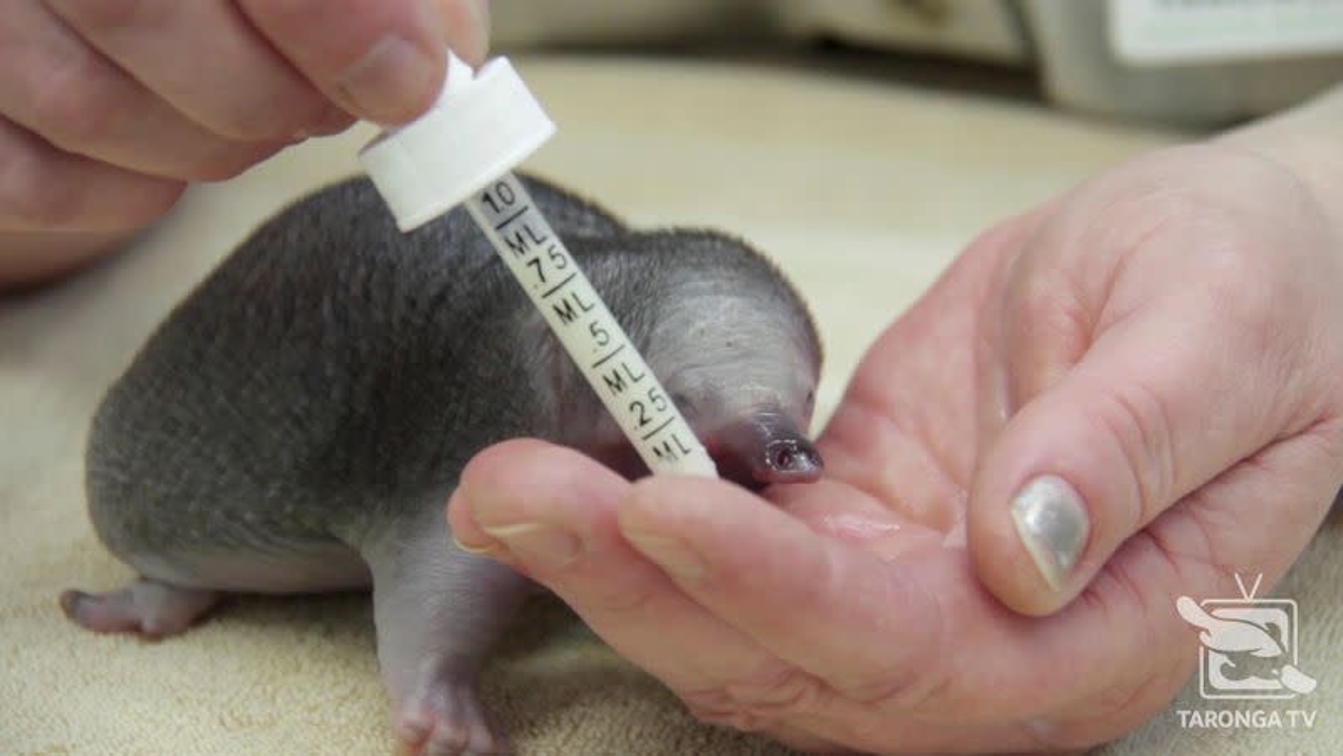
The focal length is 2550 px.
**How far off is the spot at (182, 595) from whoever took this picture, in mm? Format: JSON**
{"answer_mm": 405}

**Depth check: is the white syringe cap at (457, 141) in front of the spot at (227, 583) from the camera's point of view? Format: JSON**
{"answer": true}

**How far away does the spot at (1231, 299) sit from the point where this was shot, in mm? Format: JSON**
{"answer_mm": 351}

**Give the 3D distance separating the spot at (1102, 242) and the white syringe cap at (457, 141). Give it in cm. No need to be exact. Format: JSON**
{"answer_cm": 11}

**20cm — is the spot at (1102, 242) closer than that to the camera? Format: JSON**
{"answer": false}

